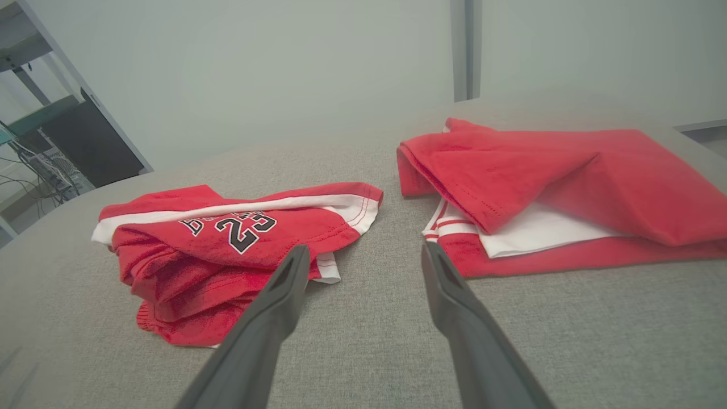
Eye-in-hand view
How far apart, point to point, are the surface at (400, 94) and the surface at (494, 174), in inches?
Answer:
23.8
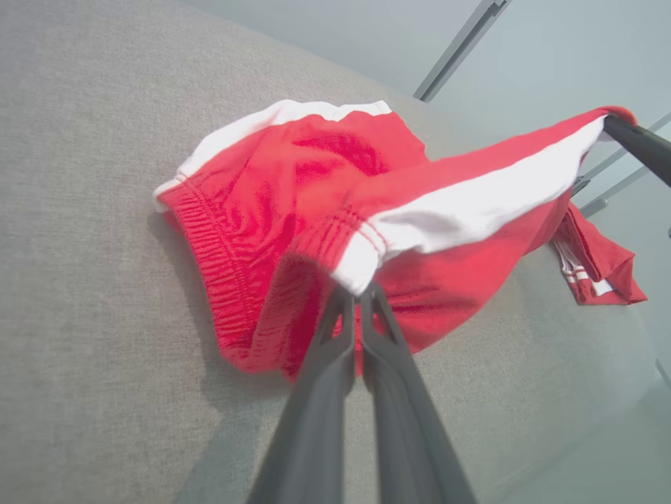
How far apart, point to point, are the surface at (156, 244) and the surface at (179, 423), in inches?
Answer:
3.6
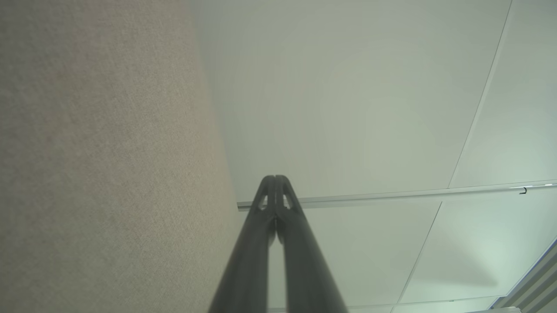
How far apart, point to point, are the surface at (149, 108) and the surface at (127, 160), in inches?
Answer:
2.5
